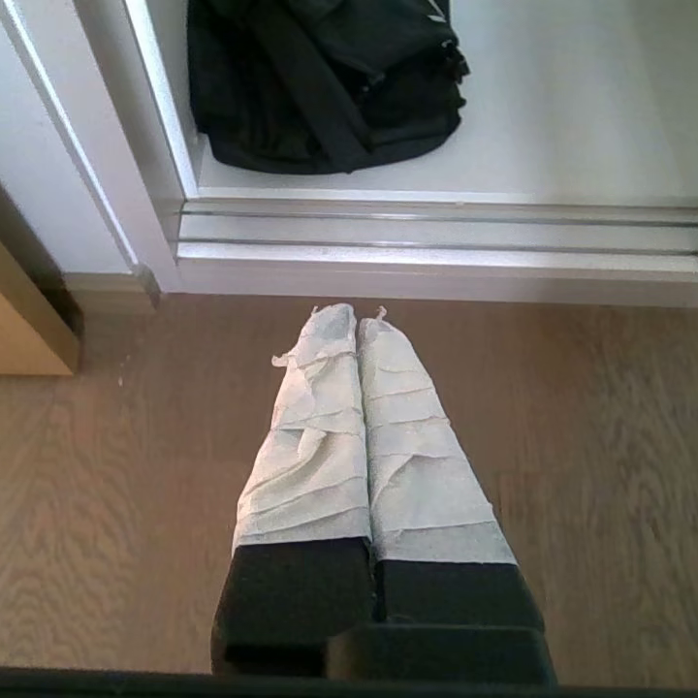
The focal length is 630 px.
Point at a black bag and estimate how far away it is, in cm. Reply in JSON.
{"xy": [325, 76], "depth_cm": 70.4}
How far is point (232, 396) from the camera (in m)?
0.769
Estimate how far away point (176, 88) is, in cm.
68.7
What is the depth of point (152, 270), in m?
0.780
